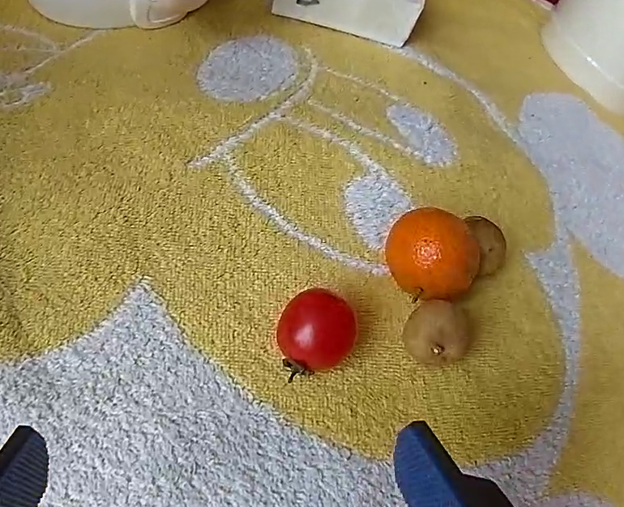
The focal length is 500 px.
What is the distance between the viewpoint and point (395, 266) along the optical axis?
20.1 cm

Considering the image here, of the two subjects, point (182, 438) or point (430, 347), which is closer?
point (182, 438)

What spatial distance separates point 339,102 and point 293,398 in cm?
15.8

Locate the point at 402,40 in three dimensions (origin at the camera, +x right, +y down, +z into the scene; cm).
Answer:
(6.4, -14.0, 30.7)

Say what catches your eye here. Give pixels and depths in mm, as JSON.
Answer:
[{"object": "red tomato", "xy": [316, 330], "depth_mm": 171}, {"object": "yellow towel", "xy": [63, 211], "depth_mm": 189}]

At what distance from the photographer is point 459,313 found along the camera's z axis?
0.191 meters

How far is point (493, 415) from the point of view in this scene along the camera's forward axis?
0.196 meters

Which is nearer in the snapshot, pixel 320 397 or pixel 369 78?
pixel 320 397

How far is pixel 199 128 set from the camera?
0.228 metres

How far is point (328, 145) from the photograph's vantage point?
0.241 m

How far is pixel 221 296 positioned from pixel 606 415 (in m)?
0.198

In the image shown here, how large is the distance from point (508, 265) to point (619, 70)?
0.814 feet

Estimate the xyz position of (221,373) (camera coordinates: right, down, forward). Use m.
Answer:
(-0.033, 0.044, 0.177)

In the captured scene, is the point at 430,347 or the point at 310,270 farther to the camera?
the point at 310,270

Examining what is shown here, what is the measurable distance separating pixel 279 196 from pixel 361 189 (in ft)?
0.131

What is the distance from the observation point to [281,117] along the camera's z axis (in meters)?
0.244

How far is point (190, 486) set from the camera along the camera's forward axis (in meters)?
0.154

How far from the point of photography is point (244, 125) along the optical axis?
0.235 meters
